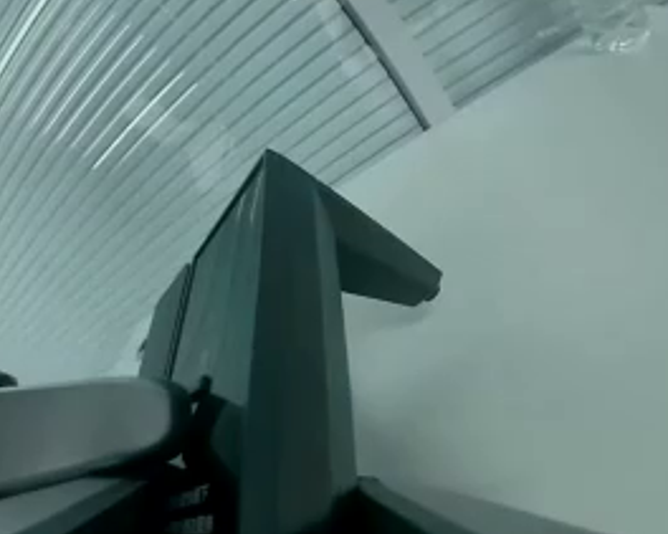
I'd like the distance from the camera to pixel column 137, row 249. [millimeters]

~521 mm

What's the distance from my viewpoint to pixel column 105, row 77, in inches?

~15.6 in

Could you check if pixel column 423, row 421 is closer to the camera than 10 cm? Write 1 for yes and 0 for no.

0

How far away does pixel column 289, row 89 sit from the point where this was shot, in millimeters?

~434 mm

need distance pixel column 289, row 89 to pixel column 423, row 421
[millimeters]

~389 mm

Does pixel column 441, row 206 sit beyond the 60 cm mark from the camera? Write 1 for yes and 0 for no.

0

